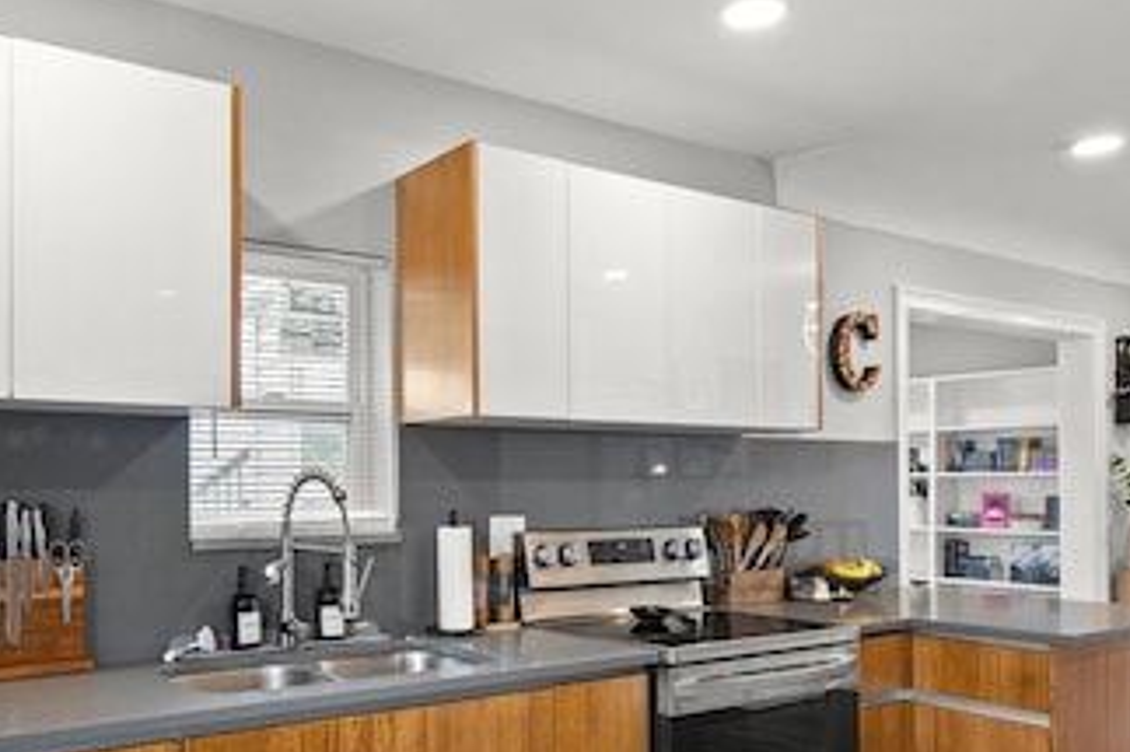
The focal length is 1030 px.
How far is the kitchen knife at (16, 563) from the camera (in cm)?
233.6
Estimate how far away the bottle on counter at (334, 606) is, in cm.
273.0
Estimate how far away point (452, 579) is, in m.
2.93
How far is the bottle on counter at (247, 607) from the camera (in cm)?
260.4
